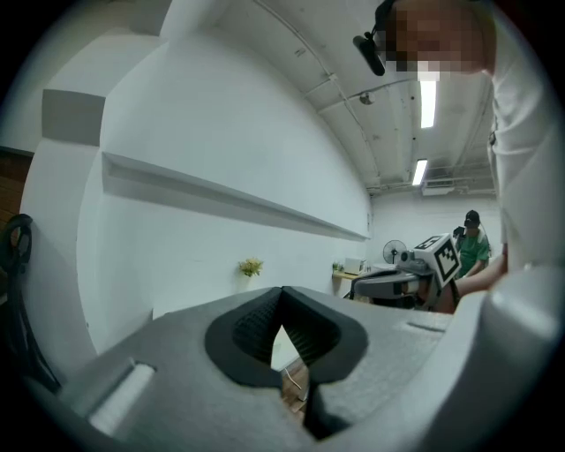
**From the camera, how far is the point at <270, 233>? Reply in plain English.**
It's roughly 1.13 m from the lens.

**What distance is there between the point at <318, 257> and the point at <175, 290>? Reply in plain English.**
It's about 1.55 m.

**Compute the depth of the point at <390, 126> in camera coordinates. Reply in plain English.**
The point at <390, 126> sits about 1.76 m away.

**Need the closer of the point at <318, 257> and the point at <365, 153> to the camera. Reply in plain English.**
The point at <318, 257> is closer.

